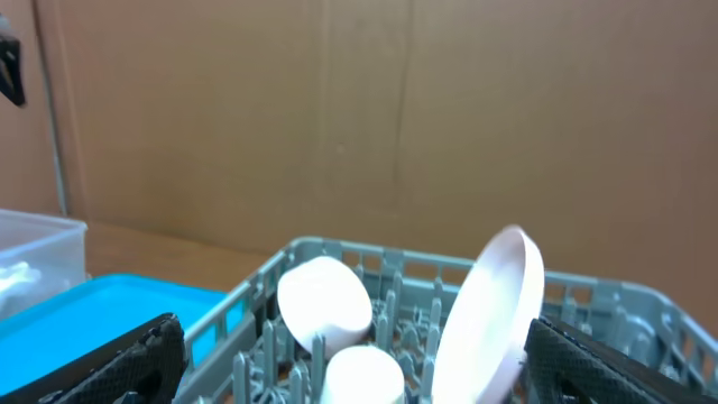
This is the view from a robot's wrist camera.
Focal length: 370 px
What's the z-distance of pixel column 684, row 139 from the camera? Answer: 50.4 centimetres
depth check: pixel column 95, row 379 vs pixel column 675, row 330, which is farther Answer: pixel column 675, row 330
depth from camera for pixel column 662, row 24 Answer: 48.3 centimetres
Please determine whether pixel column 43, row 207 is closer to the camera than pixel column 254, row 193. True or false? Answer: false
